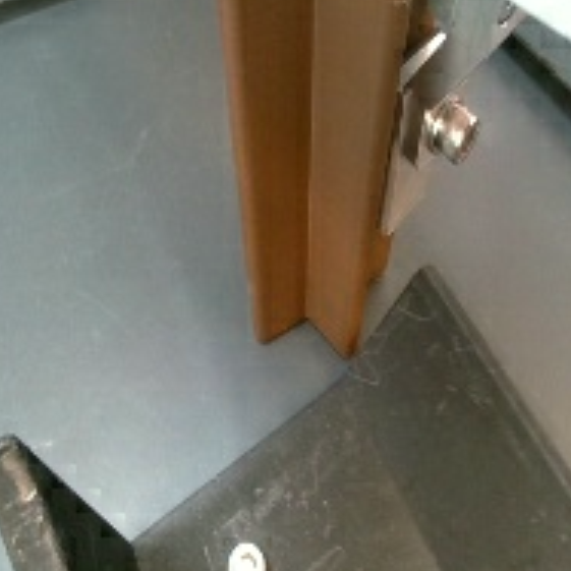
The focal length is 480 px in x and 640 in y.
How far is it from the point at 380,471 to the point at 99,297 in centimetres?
10.7

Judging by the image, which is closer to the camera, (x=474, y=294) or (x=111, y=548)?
(x=111, y=548)

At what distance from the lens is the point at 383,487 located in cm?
14.2

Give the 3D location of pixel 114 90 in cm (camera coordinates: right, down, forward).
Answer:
(-7.8, -6.7, 21.9)

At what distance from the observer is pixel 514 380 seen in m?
0.162

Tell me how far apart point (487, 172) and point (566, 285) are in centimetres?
4.8

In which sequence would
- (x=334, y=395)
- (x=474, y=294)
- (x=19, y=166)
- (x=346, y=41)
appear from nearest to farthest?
1. (x=346, y=41)
2. (x=334, y=395)
3. (x=474, y=294)
4. (x=19, y=166)

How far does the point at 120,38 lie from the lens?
234 millimetres

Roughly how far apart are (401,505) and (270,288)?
64 millimetres

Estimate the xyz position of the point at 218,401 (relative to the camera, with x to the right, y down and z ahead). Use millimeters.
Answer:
(-22, 28, 160)

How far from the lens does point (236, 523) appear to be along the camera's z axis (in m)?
0.139

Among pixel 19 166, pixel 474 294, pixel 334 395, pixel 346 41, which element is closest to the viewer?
pixel 346 41

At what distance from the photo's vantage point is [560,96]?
0.701ft

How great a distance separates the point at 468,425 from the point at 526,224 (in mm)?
91

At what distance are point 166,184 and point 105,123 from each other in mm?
40

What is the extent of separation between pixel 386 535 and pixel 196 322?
82mm

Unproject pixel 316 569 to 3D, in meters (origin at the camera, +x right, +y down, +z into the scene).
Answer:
(0.008, 0.058, 0.134)

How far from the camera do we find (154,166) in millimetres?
201

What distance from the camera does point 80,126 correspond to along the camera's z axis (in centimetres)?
21.0

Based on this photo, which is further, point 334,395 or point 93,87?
point 93,87

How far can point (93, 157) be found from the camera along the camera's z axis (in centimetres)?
20.3

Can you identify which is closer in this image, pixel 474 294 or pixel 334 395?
pixel 334 395

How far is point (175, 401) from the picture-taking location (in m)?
0.160
